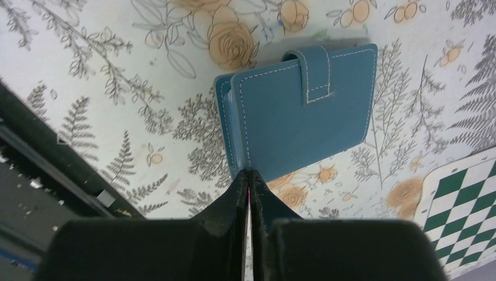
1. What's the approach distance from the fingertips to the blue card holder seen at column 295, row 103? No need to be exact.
3 centimetres
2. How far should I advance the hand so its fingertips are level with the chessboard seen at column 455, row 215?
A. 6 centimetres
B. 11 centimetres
A
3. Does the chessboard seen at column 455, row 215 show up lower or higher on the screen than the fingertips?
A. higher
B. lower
B
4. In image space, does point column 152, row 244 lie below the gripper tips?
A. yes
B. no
A
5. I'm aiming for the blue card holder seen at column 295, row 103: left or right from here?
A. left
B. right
B
